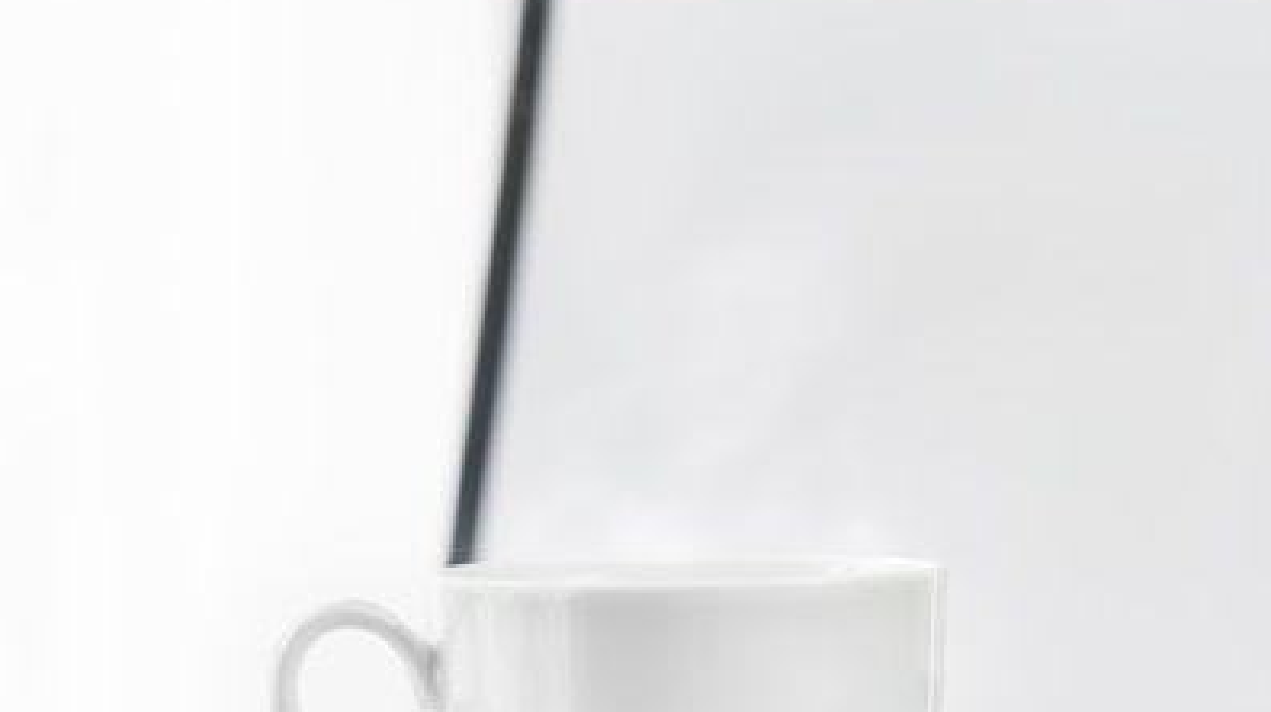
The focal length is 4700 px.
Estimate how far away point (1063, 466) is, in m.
1.132
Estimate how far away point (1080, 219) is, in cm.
114.9
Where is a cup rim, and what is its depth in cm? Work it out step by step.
Pixel: (691, 575)
Edges: (441, 575), (942, 569)
Size in pixels = √((942 - 441)² + (575 - 569)²) = 501 px
Physical size ≈ 8.6 cm
Distance from the camera = focal length × physical size / size in pixels = 4700 × 8.6 / 501 = 80.7 cm
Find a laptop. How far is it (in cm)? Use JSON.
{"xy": [1205, 370], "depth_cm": 112.7}
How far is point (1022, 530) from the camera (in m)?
1.131
